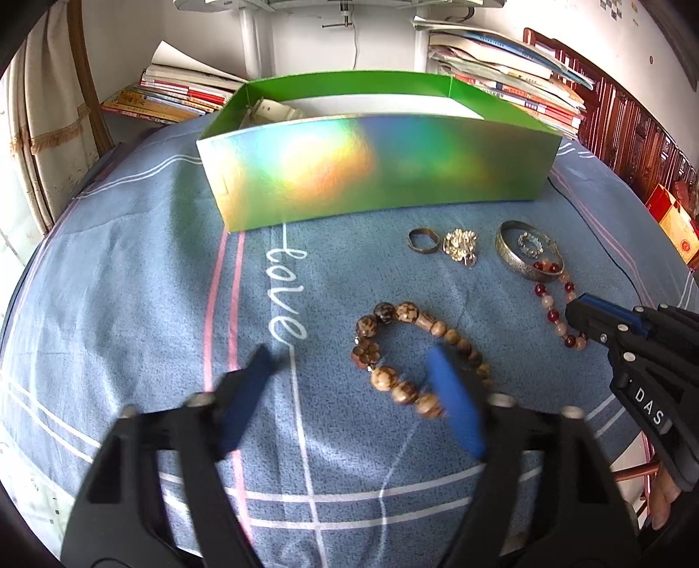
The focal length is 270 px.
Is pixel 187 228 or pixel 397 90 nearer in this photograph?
pixel 187 228

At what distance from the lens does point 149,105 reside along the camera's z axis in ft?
1.034

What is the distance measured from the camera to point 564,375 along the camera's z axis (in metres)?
0.108

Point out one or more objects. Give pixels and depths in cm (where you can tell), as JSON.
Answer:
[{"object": "silver charm", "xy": [459, 246], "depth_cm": 15.3}, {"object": "small ring", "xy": [421, 240]}, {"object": "wooden bead bracelet", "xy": [411, 353]}, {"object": "silver bangle", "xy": [525, 255]}, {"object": "blue bedsheet", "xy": [131, 284], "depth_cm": 15.0}, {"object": "green box", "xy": [375, 169], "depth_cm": 15.8}]

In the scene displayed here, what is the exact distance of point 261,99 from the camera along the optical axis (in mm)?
211

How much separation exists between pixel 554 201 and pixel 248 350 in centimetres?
29.8

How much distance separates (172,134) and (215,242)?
0.346m

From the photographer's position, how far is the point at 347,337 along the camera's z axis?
130 millimetres

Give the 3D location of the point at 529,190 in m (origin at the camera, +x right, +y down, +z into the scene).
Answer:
(0.163, -0.079, 0.193)

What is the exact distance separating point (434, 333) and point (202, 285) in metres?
0.135

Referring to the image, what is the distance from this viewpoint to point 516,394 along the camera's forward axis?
0.347 ft

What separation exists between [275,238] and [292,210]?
0.070 feet

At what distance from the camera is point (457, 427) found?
0.076 metres

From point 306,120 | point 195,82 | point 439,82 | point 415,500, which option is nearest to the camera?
point 415,500

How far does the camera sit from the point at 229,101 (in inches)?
6.91

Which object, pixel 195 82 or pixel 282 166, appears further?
pixel 195 82

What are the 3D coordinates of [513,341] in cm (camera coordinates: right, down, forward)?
(8.9, 3.5, 12.4)

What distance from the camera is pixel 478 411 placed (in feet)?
0.221
